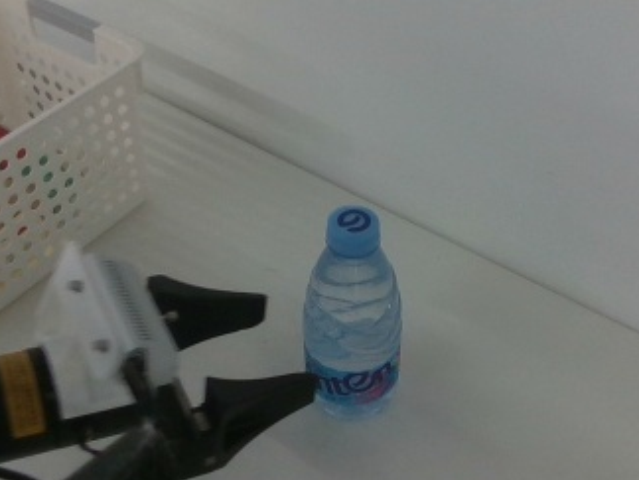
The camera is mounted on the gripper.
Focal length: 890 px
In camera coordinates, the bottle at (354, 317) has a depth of 544 mm.
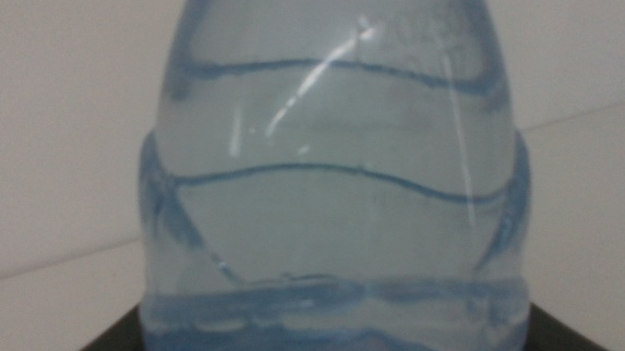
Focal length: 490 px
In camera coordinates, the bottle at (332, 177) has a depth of 308 mm.
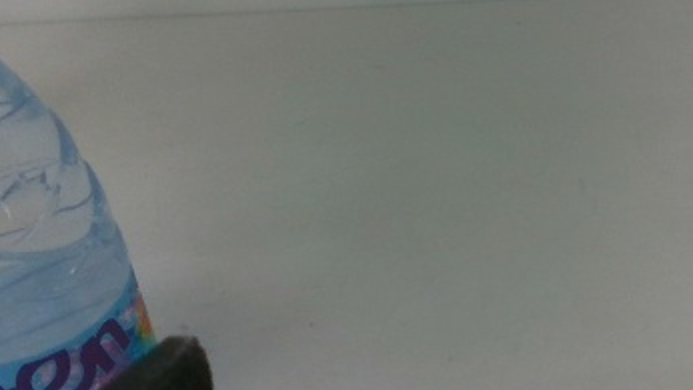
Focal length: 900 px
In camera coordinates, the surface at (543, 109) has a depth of 485 mm.
